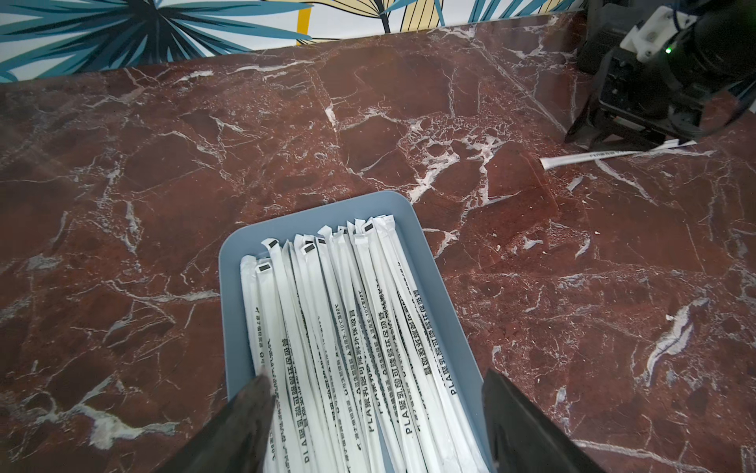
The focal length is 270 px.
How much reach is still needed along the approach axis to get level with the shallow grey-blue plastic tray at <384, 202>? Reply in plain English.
Measured along the approach axis, the fingertips are short of the shallow grey-blue plastic tray at <384, 202> by 20.2 cm.
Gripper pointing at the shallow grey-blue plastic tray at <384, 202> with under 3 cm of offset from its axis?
yes
